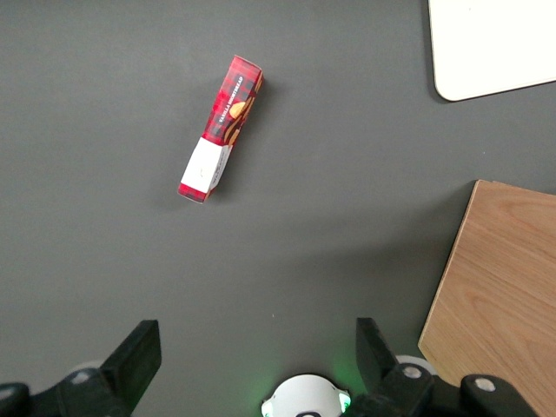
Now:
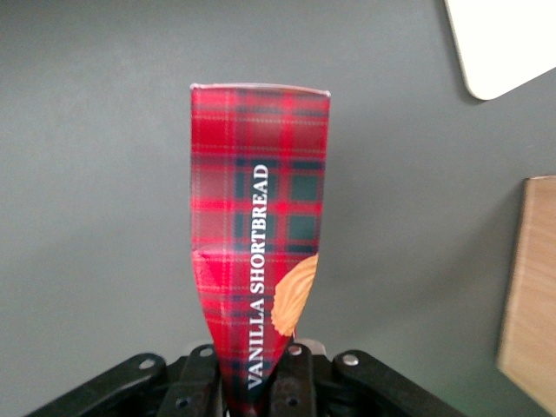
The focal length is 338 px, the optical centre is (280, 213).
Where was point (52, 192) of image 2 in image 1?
[100, 77]
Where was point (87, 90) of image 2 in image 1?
[145, 10]
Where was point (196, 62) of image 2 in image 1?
[227, 10]
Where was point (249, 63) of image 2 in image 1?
[266, 21]
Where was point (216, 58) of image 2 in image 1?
[242, 11]
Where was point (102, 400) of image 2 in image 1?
on the gripper
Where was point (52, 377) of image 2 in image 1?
[59, 220]
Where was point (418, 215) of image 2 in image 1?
[373, 182]
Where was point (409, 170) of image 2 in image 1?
[373, 141]
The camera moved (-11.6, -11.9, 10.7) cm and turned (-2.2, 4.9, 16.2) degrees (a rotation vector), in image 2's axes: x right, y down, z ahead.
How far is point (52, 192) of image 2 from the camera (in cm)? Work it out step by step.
In image 1: (100, 77)
Lens distortion: small
With the camera's turn undone = (100, 77) rotated by (2.2, -4.9, -16.2) degrees = (23, 118)
Disparity in y = 118 - 192 = -74 px
Pixels from centre = 118 - 213 = -95 px
Depth = (focal length · move down - pixels from centre · move ahead) / disparity = (338 · (-11.9) - (-95) · 10.7) / (-74) = (-4022.2 - (-1016.5)) / (-74) = -3005.7 / (-74) = 40.6 cm
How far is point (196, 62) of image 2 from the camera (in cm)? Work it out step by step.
In image 1: (227, 10)
Lens distortion: small
With the camera's turn undone = (227, 10) rotated by (2.2, -4.9, -16.2) degrees = (136, 15)
Disparity in x = 136 - 196 = -60 px
Pixels from centre = 136 - 280 = -144 px
Depth = (focal length · move right - pixels from centre · move ahead) / disparity = (338 · (-11.6) - (-144) · 10.7) / (-60) = (-3920.8 - (-1540.8)) / (-60) = -2380 / (-60) = 39.7 cm
